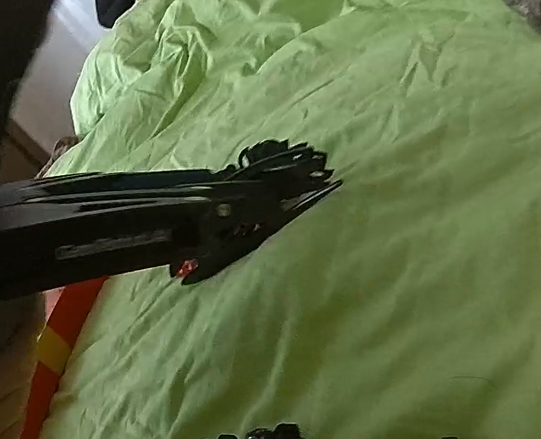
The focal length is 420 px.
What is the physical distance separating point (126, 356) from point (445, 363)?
185 millimetres

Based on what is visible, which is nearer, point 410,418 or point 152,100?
point 410,418

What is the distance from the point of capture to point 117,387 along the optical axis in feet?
0.711

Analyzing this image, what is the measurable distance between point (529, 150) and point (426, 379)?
11.9 centimetres

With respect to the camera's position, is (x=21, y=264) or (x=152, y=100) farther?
(x=152, y=100)

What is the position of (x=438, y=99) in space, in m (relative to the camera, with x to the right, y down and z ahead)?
(0.095, -0.076, 0.231)

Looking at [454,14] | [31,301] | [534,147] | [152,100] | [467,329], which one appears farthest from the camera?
[152,100]

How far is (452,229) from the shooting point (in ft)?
0.519

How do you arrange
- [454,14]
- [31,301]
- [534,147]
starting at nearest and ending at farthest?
[31,301] → [534,147] → [454,14]

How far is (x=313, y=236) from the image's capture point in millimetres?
198

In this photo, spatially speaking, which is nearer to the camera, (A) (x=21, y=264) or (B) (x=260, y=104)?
(A) (x=21, y=264)

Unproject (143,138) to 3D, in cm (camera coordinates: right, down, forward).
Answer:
(-17.2, -11.7, 55.3)

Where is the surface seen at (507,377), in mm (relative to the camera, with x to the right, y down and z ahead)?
(69, 44, 103)

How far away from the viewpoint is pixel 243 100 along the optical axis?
406mm

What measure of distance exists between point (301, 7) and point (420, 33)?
0.544 feet

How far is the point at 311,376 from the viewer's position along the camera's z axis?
0.148 metres

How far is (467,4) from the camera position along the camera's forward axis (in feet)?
1.029

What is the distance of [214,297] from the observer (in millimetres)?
218

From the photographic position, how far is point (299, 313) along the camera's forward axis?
0.170 metres

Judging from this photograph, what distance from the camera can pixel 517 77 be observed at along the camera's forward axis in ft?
0.692

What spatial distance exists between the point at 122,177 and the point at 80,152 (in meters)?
0.460

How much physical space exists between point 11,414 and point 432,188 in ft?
0.683

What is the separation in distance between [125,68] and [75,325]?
1.536 ft
